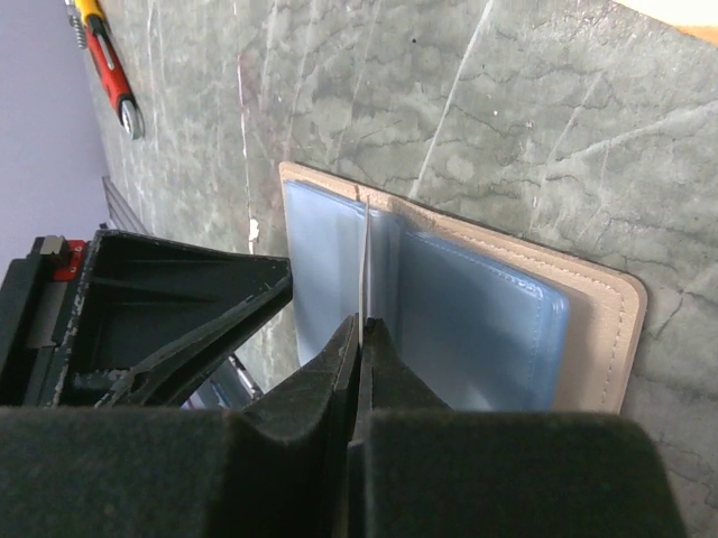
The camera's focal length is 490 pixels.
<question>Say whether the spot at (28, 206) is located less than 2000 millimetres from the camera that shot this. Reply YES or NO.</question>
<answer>YES</answer>
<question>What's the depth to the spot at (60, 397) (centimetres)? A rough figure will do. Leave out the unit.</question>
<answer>17</answer>
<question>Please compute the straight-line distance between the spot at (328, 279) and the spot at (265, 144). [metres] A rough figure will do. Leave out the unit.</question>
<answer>0.08</answer>
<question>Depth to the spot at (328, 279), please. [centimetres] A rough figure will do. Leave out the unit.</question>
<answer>20</answer>
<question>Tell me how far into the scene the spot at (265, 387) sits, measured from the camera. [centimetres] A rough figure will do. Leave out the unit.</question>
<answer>34</answer>
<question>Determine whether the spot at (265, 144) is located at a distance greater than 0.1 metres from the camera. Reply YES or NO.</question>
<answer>YES</answer>
